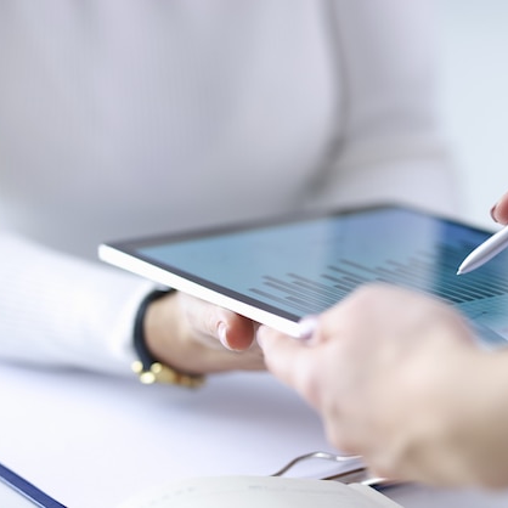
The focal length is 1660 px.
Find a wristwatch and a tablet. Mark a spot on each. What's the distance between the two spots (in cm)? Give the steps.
Wristwatch: at (147, 359), depth ≈ 80.3 cm
Tablet: at (390, 254), depth ≈ 75.2 cm
Difference in the image plane ≈ 12.8 cm
Depth difference = 80.3 − 75.2 = 5.1 cm
Total distance = √(difference in the image plane² + depth difference²) = √(12.8² + 5.1²) = 13.8 cm
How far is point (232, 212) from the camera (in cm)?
107.1
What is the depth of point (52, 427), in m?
0.744
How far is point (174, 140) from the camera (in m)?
1.011
